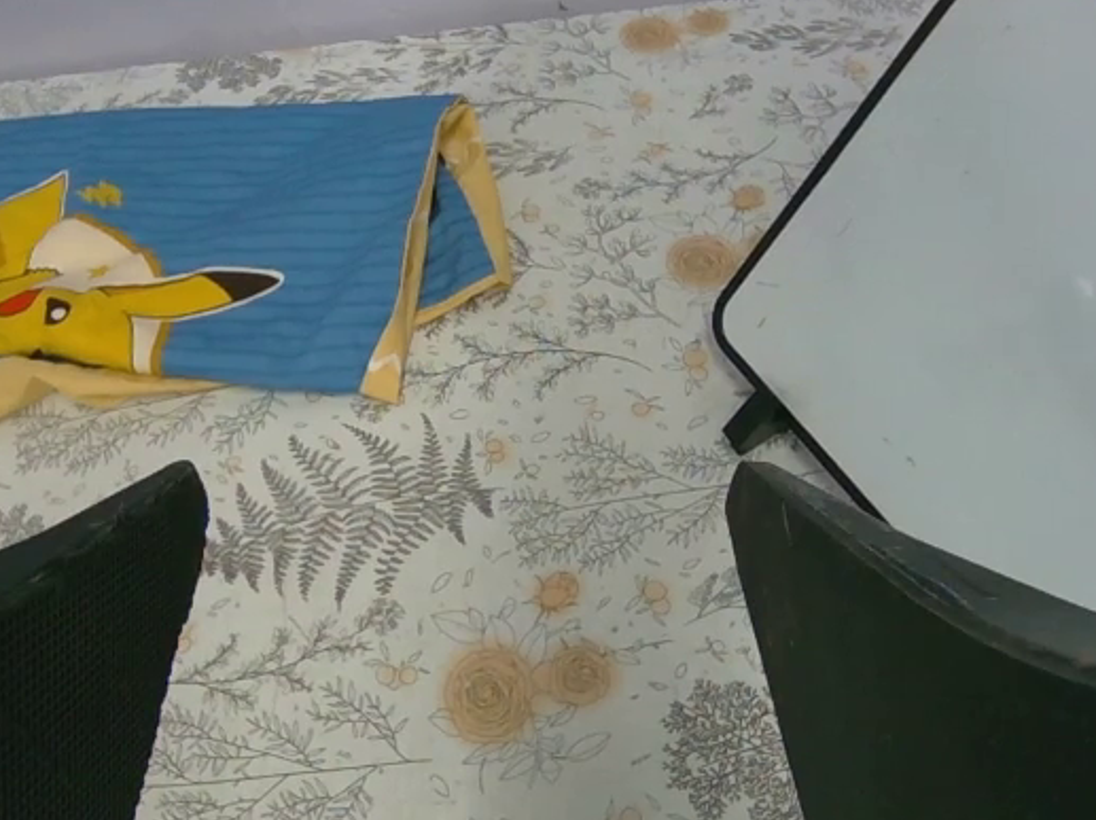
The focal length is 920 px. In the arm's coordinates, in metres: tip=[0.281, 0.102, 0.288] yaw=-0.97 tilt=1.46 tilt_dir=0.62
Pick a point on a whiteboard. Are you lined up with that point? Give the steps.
Whiteboard: at (1044, 304)
Going straight down, the gripper lands at: (569, 784)
Offset right in the image: about 0.192 m
Offset up in the image: about 0.142 m
Image right, in the arm's axes = (cos(yaw), sin(yaw)) = (cos(-0.97), sin(-0.97)) = (0.565, -0.825)
Image up, in the arm's axes = (-sin(yaw), cos(yaw)) = (0.825, 0.565)
Move = offset right * image right + offset up * image up = 0.192 * (0.565, -0.825) + 0.142 * (0.825, 0.565) = (0.226, -0.078) m
New position = tip + move = (0.281, 0.102) + (0.226, -0.078) = (0.507, 0.024) m
Distance to move = sqrt(0.226^2 + (-0.078)^2) = 0.239 m
Lined up (within 0.02 m)? 0.239 >= 0.02, so no
